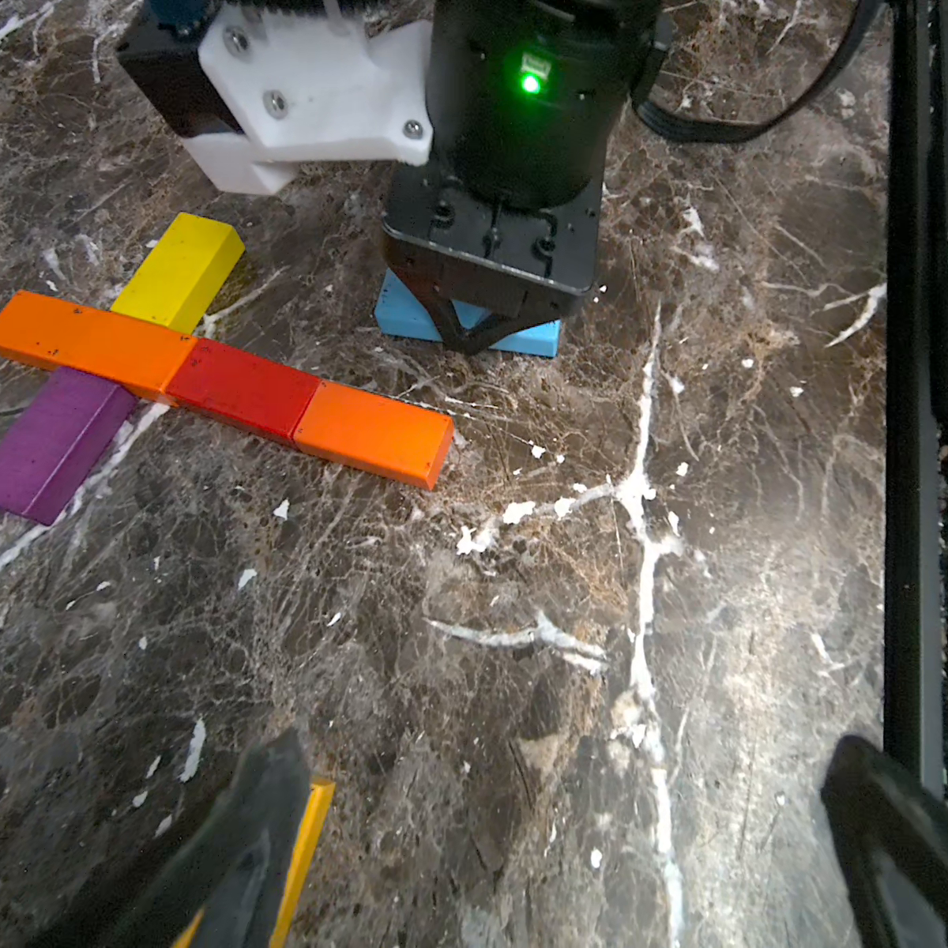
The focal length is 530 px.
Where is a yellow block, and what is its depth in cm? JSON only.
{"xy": [170, 291], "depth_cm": 24.8}
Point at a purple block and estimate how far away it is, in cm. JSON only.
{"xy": [39, 465], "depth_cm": 21.3}
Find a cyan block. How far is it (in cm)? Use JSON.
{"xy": [402, 317], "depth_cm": 25.0}
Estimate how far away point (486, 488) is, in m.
0.234
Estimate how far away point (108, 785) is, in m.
0.184
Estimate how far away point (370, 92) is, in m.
0.157
